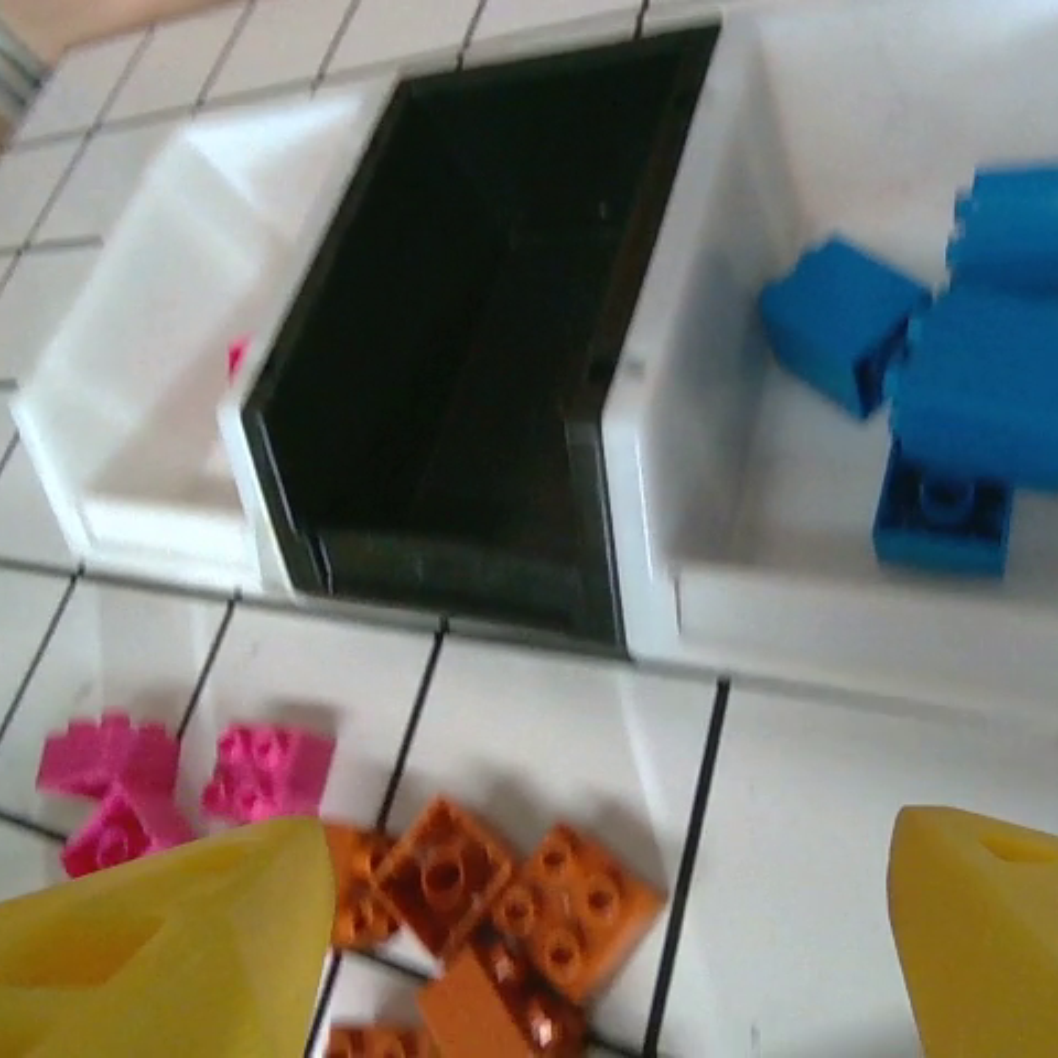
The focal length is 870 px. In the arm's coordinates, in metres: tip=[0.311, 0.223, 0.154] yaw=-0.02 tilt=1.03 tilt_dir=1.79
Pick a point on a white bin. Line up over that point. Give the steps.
White bin: at (847, 115)
Going straight down, the gripper lands at: (831, 952)
Offset right in the picture ≈ 0.048 m
Offset up in the picture ≈ 0.225 m
Picture right, in the arm's axes = (cos(yaw), sin(yaw)) = (cos(-0.02), sin(-0.02)) = (1.000, -0.020)
Picture up, in the arm's axes = (-sin(yaw), cos(yaw)) = (0.020, 1.000)
Move = offset right * picture right + offset up * picture up = 0.048 * (1.000, -0.020) + 0.225 * (0.020, 1.000) = (0.053, 0.224) m
New position = tip + move = (0.311, 0.223) + (0.053, 0.224) = (0.364, 0.447) m
Distance to move = sqrt(0.053^2 + 0.224^2) = 0.230 m
Lined up before moving (within 0.02 m)? 0.230 >= 0.02, so no
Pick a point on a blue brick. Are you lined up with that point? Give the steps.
Blue brick: at (999, 380)
Going straight down, the gripper lands at: (831, 952)
Offset right in the picture ≈ 0.063 m
Offset up in the picture ≈ 0.109 m
Picture right, in the arm's axes = (cos(yaw), sin(yaw)) = (cos(-0.02), sin(-0.02)) = (1.000, -0.020)
Picture up, in the arm's axes = (-sin(yaw), cos(yaw)) = (0.020, 1.000)
Move = offset right * picture right + offset up * picture up = 0.063 * (1.000, -0.020) + 0.109 * (0.020, 1.000) = (0.065, 0.108) m
New position = tip + move = (0.311, 0.223) + (0.065, 0.108) = (0.376, 0.331) m
Distance to move = sqrt(0.065^2 + 0.108^2) = 0.126 m
Lined up (within 0.02 m)? 0.126 >= 0.02, so no
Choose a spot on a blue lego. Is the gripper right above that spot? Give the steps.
Blue lego: at (834, 318)
Going straight down, the gripper lands at: (831, 952)
Offset right in the picture ≈ 0.031 m
Offset up in the picture ≈ 0.159 m
Picture right, in the arm's axes = (cos(yaw), sin(yaw)) = (cos(-0.02), sin(-0.02)) = (1.000, -0.020)
Picture up, in the arm's axes = (-sin(yaw), cos(yaw)) = (0.020, 1.000)
Move = offset right * picture right + offset up * picture up = 0.031 * (1.000, -0.020) + 0.159 * (0.020, 1.000) = (0.034, 0.158) m
New position = tip + move = (0.311, 0.223) + (0.034, 0.158) = (0.345, 0.381) m
Distance to move = sqrt(0.034^2 + 0.158^2) = 0.162 m
Lined up (within 0.02 m)? 0.162 >= 0.02, so no
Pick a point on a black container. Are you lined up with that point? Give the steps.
Black container: at (422, 417)
Going straight down, the gripper lands at: (831, 952)
Offset right in the picture ≈ -0.115 m
Offset up in the picture ≈ 0.179 m
Picture right, in the arm's axes = (cos(yaw), sin(yaw)) = (cos(-0.02), sin(-0.02)) = (1.000, -0.020)
Picture up, in the arm's axes = (-sin(yaw), cos(yaw)) = (0.020, 1.000)
Move = offset right * picture right + offset up * picture up = -0.115 * (1.000, -0.020) + 0.179 * (0.020, 1.000) = (-0.111, 0.181) m
New position = tip + move = (0.311, 0.223) + (-0.111, 0.181) = (0.200, 0.404) m
Distance to move = sqrt((-0.111)^2 + 0.181^2) = 0.212 m
Lined up (within 0.02 m)? 0.212 >= 0.02, so no
